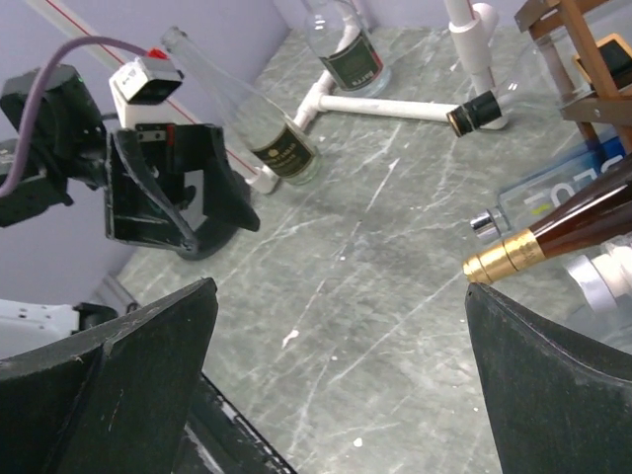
would the bottle at pixel 274,138 be more than 120 mm across
Answer yes or no. Answer: no
I'd like the real length of the bottle at pixel 274,138, please. (in mm) Answer: approx. 296 mm
depth of the silver cap at pixel 583,271
(in mm) Answer: approx. 223 mm
